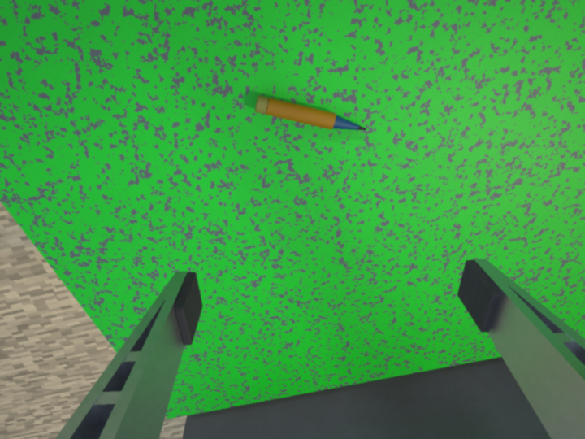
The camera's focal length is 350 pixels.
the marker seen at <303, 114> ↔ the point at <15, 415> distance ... 84.5 inches.
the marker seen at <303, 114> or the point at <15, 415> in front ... The marker seen at <303, 114>.
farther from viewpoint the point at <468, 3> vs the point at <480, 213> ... The point at <480, 213>.
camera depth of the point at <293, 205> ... 15.1 inches.
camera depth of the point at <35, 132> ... 13.0 inches.
